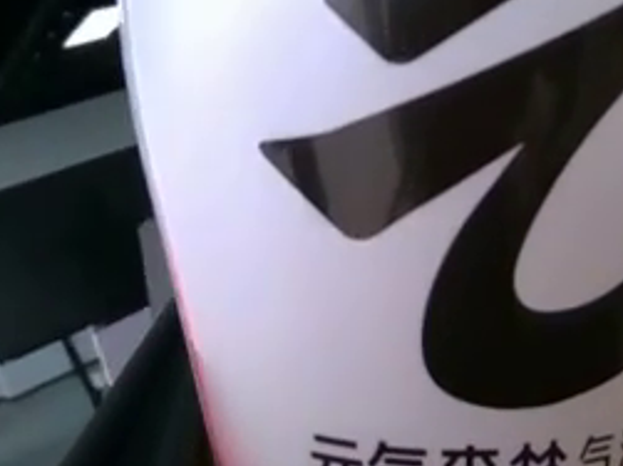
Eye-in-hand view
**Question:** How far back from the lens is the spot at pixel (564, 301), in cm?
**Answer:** 6.8

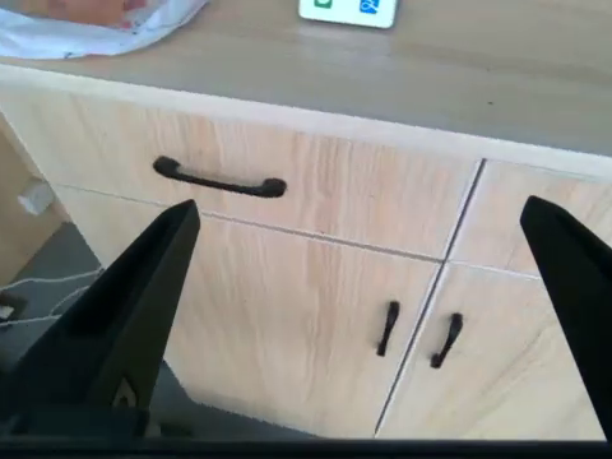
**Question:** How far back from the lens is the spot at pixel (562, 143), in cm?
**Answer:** 32.8

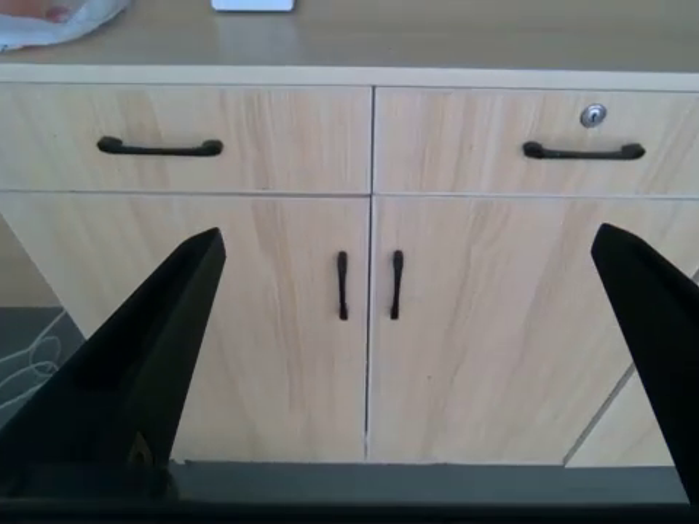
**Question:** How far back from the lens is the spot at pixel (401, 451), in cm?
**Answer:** 115.6

